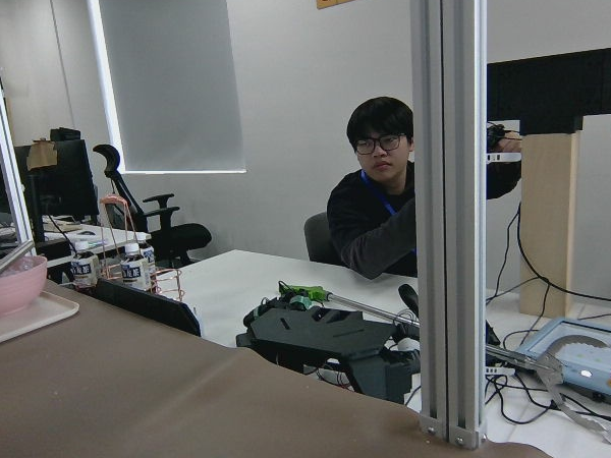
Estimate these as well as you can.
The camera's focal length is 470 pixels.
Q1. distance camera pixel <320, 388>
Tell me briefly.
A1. Looking through the camera, pixel <320, 388> is about 65.0 cm away.

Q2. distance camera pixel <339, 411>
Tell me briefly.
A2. Looking through the camera, pixel <339, 411> is about 59.5 cm away.

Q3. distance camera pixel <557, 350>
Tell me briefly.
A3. Looking through the camera, pixel <557, 350> is about 70.1 cm away.

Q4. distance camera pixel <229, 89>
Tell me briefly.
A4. Looking through the camera, pixel <229, 89> is about 328.1 cm away.

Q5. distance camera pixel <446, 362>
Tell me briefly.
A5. Looking through the camera, pixel <446, 362> is about 49.6 cm away.

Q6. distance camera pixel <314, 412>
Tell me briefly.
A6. Looking through the camera, pixel <314, 412> is about 59.8 cm away.

